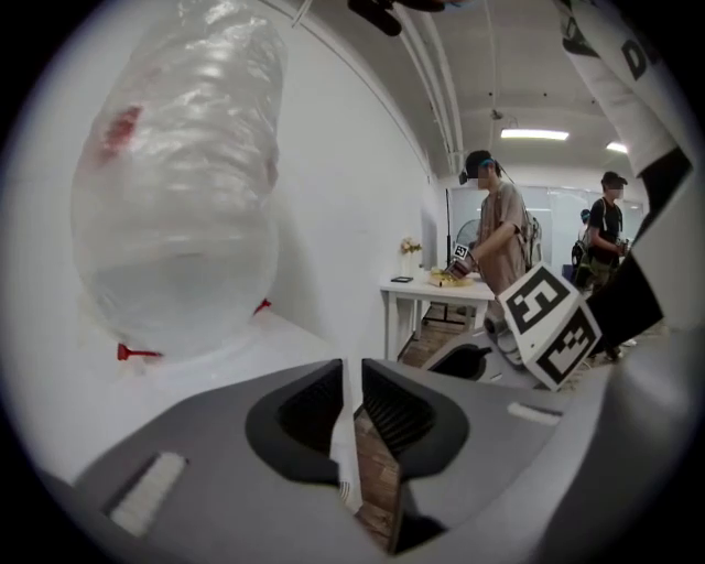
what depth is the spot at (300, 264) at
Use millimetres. 480 mm
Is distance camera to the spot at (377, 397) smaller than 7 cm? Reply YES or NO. NO
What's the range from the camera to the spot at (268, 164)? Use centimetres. 16.3 cm
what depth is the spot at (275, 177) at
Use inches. 7.6 in
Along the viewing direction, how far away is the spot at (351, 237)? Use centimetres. 68.3 cm
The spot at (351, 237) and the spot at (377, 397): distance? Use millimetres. 647 mm
